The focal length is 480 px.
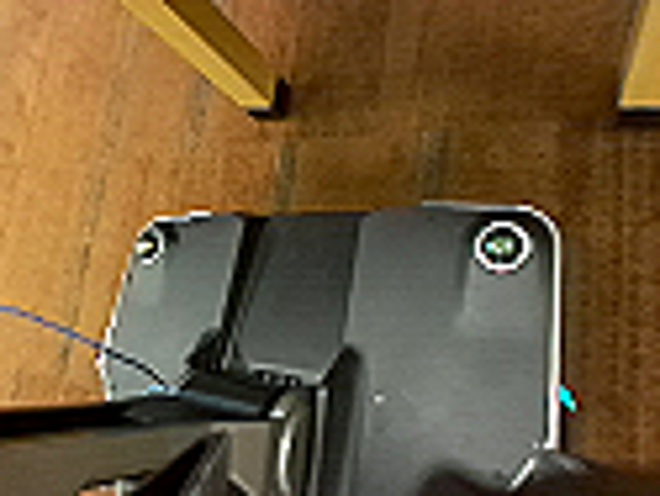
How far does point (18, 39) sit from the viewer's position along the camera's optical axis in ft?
5.712

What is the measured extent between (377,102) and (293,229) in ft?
1.292

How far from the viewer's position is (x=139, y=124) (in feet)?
4.269

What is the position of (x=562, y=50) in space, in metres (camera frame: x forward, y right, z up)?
(0.828, 0.395, 0.338)

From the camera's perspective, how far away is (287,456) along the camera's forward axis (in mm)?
450

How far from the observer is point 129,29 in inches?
56.18

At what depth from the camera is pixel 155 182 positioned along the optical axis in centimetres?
121.9

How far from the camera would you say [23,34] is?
172.9cm

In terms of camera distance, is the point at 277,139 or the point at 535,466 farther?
the point at 277,139

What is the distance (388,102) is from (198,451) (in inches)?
35.94

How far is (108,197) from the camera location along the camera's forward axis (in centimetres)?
129.8

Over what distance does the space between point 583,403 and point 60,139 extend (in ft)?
5.081

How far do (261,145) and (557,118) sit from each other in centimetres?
59.9

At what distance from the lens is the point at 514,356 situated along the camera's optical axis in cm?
48.8

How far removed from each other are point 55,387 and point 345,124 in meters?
1.011

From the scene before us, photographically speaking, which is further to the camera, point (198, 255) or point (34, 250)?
point (34, 250)

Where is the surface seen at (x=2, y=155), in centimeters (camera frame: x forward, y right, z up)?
(161.8, -114.3, 32.4)

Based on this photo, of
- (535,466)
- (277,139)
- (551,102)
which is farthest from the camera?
(277,139)

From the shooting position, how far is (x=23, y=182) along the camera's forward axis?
152.3cm

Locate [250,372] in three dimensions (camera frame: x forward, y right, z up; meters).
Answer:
(0.643, -0.108, -0.169)

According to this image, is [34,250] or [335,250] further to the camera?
[34,250]

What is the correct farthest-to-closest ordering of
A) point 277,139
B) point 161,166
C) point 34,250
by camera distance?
point 34,250 → point 161,166 → point 277,139

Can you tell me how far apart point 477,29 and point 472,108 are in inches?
6.25
